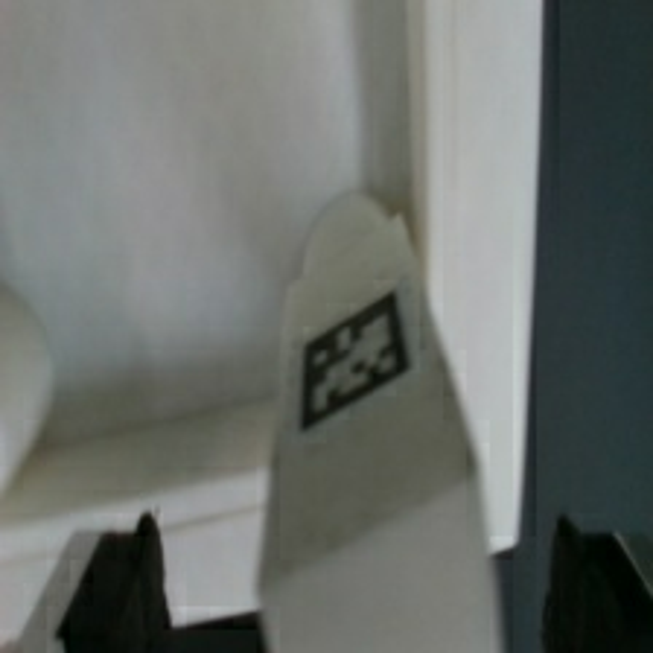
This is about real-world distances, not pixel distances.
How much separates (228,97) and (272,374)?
53mm

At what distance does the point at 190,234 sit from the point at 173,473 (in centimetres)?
4.2

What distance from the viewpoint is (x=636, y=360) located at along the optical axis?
164 millimetres

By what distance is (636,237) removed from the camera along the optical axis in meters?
0.15

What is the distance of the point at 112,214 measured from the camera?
0.14m

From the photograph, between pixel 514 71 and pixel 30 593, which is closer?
pixel 514 71

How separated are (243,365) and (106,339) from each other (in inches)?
1.79

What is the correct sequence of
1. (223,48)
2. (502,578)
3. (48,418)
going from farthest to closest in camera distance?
1. (502,578)
2. (48,418)
3. (223,48)

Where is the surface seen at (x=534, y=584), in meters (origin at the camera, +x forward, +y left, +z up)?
(0.185, -0.081, -0.059)

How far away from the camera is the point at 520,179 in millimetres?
119

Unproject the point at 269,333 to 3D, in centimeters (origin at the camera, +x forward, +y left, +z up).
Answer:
(15.5, 2.1, -0.2)

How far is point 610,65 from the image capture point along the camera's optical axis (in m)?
0.14

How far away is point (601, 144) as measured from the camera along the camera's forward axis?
14.6cm

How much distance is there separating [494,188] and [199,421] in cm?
10.1

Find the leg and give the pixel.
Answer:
(362,409)

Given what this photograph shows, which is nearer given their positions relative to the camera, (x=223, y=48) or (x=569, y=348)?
(x=223, y=48)

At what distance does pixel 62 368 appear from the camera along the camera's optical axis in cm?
15.7

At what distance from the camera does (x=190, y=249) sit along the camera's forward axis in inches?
5.86
